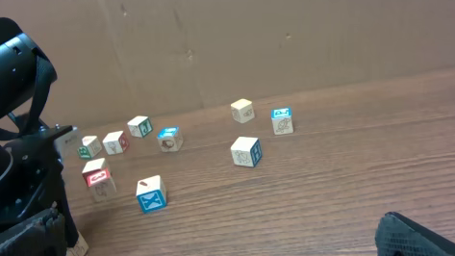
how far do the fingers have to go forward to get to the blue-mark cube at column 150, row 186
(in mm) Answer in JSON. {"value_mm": 250}
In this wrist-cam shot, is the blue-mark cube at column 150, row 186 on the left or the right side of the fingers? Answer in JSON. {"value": "left"}
